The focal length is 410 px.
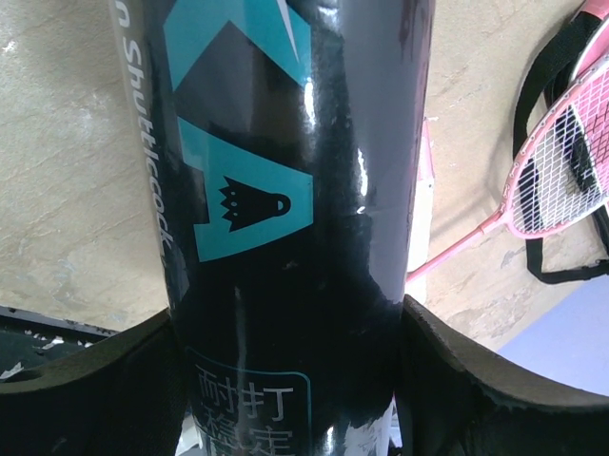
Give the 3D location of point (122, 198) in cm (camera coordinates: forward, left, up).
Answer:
(20.6, 9.0, 1.5)

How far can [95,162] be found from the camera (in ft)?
0.62

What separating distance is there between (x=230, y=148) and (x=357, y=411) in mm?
78

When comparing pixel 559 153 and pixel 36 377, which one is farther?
pixel 559 153

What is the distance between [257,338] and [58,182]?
0.14 metres

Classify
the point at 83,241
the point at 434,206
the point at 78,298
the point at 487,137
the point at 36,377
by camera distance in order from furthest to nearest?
the point at 434,206, the point at 487,137, the point at 78,298, the point at 83,241, the point at 36,377

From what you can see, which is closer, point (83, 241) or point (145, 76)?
point (145, 76)

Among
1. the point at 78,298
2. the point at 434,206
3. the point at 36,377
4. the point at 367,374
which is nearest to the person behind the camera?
the point at 36,377

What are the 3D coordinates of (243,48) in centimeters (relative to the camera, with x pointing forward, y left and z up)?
(7.3, 1.1, 3.2)

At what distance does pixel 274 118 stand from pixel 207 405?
0.255 ft

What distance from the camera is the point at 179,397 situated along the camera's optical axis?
119 millimetres

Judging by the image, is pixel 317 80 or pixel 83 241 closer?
pixel 317 80

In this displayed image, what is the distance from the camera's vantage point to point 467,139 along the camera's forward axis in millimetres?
292

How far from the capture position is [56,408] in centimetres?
6.4

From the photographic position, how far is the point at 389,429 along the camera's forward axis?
127 millimetres

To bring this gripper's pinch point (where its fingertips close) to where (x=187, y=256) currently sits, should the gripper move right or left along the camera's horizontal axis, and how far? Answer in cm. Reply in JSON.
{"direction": "left", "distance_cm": 2.7}

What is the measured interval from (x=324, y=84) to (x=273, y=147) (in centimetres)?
1.5

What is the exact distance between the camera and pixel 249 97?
76 mm

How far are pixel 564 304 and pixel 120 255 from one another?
0.81 metres

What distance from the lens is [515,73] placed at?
0.879ft

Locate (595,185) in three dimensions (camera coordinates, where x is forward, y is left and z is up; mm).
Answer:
(374, -278, 41)

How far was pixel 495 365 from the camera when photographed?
85mm

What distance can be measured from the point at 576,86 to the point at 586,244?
0.41m

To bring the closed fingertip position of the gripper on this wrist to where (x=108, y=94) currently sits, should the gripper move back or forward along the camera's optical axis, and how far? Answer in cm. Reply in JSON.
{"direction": "forward", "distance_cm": 2.4}

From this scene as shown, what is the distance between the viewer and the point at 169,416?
0.368ft

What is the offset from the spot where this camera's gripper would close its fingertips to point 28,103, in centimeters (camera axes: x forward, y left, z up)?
(1.4, 10.6, 7.4)

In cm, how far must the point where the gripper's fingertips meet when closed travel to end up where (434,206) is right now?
21.8
